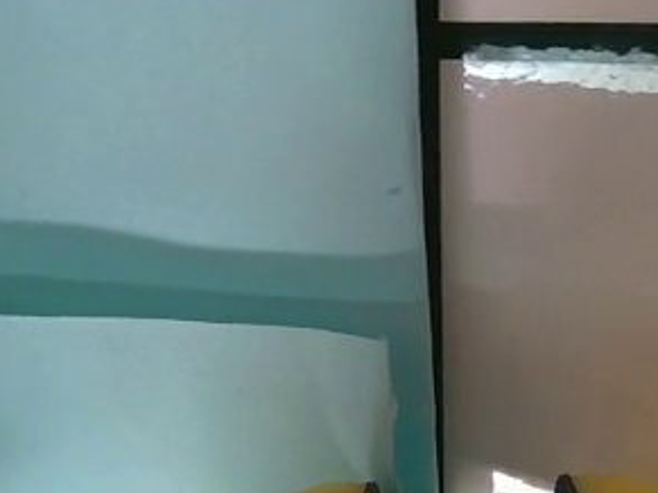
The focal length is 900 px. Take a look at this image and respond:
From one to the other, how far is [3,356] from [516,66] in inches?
3.63

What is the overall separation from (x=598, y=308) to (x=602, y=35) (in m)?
0.029

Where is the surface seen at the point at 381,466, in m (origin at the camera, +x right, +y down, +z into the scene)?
(0.007, 0.027, 0.112)

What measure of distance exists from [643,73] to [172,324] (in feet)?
0.227

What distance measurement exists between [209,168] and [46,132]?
0.090 feet

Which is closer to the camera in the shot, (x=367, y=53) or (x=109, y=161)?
(x=367, y=53)

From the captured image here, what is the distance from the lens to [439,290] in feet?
0.335

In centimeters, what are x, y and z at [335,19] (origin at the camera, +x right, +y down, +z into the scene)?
(0.1, -2.5, 10.0)

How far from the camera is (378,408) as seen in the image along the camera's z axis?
0.109m

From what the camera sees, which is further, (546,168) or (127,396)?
(127,396)

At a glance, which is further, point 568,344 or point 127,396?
point 127,396

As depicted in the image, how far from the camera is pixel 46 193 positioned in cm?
12.8

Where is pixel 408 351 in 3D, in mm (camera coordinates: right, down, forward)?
(9, 12, 105)

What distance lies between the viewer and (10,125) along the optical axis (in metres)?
0.129

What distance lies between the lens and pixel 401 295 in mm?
103

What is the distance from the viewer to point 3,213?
0.441 ft

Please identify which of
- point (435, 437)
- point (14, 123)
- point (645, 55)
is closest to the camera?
point (645, 55)

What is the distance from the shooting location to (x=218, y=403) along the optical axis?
0.122 metres

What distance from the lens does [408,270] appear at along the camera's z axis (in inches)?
4.02

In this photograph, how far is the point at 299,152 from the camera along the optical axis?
4.14 inches

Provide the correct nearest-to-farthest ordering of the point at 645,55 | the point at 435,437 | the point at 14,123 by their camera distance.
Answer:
the point at 645,55, the point at 435,437, the point at 14,123
